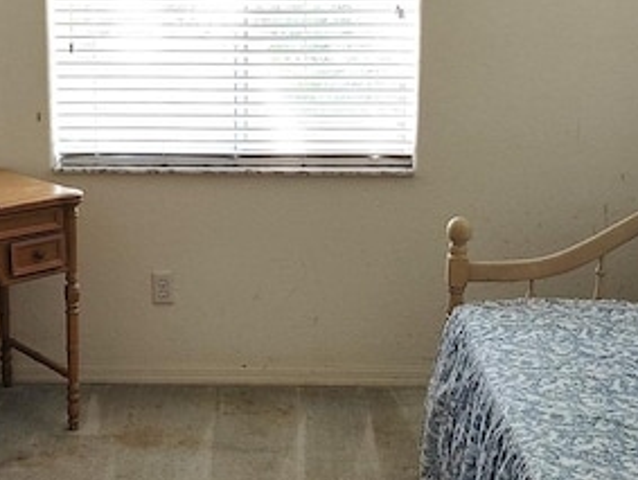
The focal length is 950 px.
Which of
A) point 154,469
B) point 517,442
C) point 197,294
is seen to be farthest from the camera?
point 197,294

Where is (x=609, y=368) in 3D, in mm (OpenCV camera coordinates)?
(637, 277, 2212)

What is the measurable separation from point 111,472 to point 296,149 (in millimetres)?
1158

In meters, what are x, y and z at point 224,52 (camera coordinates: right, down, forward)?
(-0.31, -0.61, 3.04)

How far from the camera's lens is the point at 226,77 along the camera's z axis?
3.06 m

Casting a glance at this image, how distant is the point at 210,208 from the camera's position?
124 inches

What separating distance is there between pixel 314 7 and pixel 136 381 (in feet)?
4.59

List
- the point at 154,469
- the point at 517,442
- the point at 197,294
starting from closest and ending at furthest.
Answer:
the point at 517,442 < the point at 154,469 < the point at 197,294

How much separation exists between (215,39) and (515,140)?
1.03m

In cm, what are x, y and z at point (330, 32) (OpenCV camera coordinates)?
(4, -67, 305)

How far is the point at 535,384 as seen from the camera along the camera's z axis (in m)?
2.11

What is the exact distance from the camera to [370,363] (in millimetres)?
3317

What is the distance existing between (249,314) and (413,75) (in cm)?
97

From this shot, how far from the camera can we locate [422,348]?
3.32 m

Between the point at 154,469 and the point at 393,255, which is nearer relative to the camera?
the point at 154,469

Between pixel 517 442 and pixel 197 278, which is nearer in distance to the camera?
pixel 517 442

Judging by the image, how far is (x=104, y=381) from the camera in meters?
3.26

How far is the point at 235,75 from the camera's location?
10.0 feet

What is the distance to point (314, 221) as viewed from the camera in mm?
3186

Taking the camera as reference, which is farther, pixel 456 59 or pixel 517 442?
pixel 456 59

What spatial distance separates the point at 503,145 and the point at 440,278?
493mm

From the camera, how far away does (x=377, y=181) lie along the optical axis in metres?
3.16

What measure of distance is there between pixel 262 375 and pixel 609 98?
147 cm
